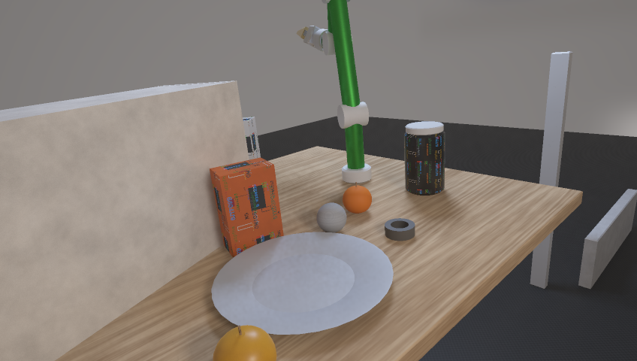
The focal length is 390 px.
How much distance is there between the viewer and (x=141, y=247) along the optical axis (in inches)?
22.41

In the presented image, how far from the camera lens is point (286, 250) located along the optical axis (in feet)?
2.177

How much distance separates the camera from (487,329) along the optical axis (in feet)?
5.030

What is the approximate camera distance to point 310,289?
21.88 inches

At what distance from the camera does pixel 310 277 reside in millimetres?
586

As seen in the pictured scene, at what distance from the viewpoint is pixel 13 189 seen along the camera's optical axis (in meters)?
0.420

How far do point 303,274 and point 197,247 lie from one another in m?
0.204

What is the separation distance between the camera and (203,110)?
2.162ft

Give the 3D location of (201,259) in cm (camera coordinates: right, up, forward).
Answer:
(-20.5, -13.9, 67.8)

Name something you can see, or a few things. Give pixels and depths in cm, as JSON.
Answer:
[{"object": "box", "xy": [246, 204], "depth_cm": 65.3}, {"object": "plate", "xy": [302, 283], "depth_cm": 57.2}, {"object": "ball", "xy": [331, 217], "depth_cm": 69.8}]

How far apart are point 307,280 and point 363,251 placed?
10.7cm

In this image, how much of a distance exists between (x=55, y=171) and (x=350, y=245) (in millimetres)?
430

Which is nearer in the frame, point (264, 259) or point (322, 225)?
point (264, 259)

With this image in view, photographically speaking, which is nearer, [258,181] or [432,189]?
[258,181]

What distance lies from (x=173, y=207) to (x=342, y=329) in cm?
32.8

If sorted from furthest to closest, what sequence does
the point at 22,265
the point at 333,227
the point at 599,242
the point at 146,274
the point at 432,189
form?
the point at 599,242
the point at 432,189
the point at 333,227
the point at 146,274
the point at 22,265

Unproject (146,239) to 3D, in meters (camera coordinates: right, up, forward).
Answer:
(-0.256, -0.088, 0.576)

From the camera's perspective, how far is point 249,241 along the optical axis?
2.206ft
